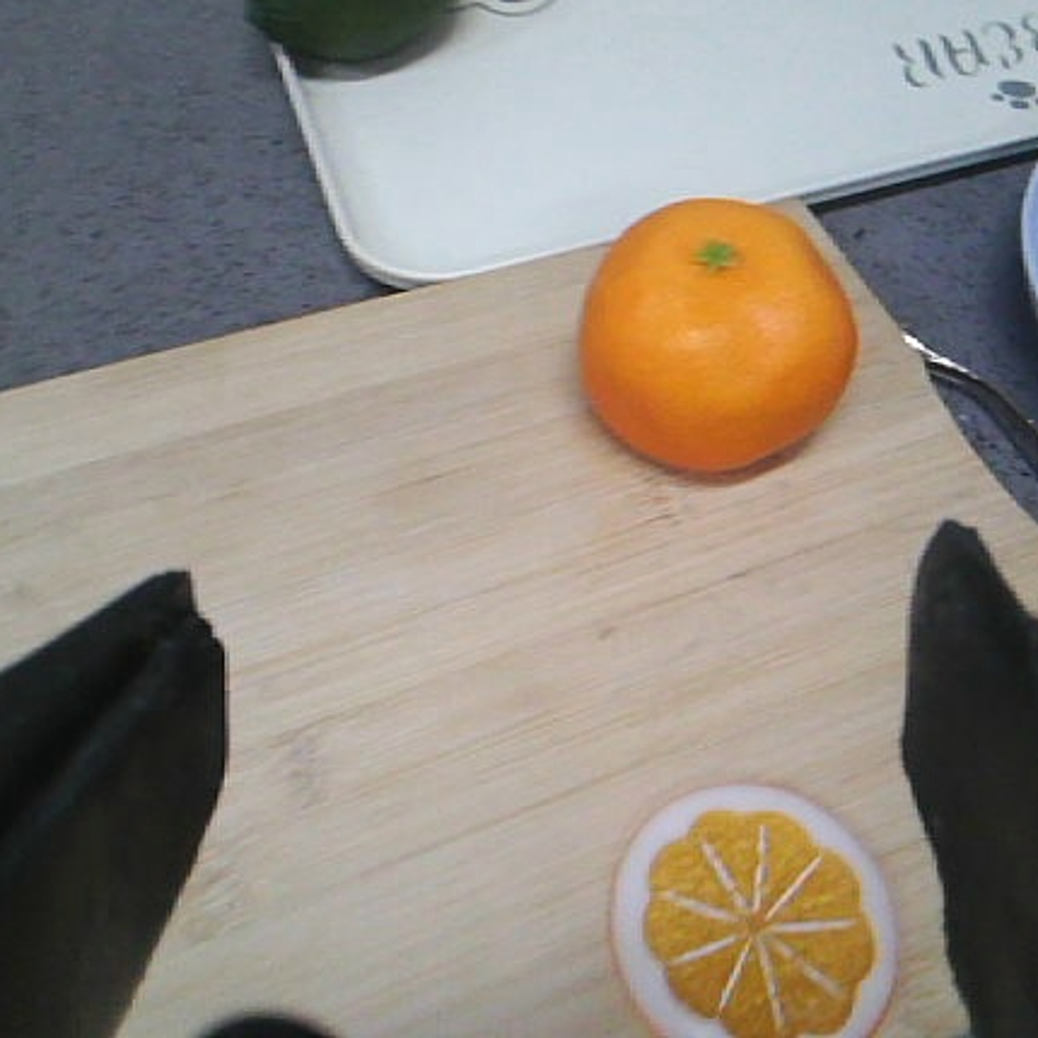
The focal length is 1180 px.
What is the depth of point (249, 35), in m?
0.486
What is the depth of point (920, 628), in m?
0.113
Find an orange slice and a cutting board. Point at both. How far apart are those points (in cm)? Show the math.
Orange slice: pixel (749, 904), depth ≈ 25.0 cm
Cutting board: pixel (508, 633), depth ≈ 29.2 cm
Gap in the image plane ≈ 7.2 cm
Depth gap = 29.2 − 25.0 = 4.2 cm
Distance = √(gap in the image plane² + depth gap²) = √(7.2² + 4.2²) = 8.3 cm
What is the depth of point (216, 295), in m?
0.386
